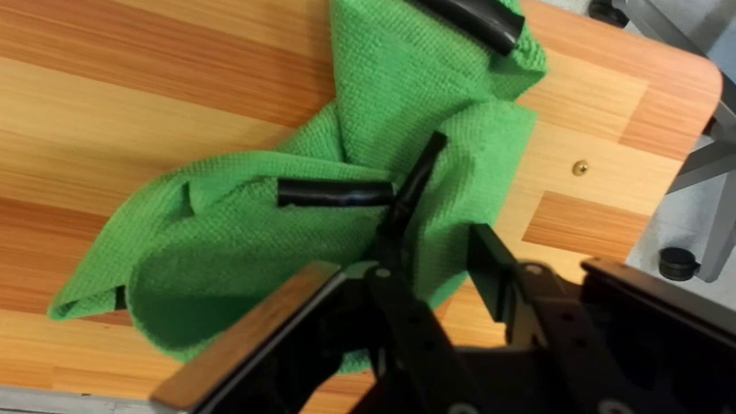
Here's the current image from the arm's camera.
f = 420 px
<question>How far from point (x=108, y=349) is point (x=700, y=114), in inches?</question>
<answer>Around 13.1in</answer>
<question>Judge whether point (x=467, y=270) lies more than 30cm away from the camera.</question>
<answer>No</answer>
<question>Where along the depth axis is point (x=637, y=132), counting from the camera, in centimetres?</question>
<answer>Around 21.4cm</answer>
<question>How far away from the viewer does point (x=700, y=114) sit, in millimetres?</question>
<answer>Around 213mm</answer>
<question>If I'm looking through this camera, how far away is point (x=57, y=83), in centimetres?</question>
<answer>Around 17.6cm</answer>
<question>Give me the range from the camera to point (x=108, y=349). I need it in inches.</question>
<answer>Around 9.0in</answer>
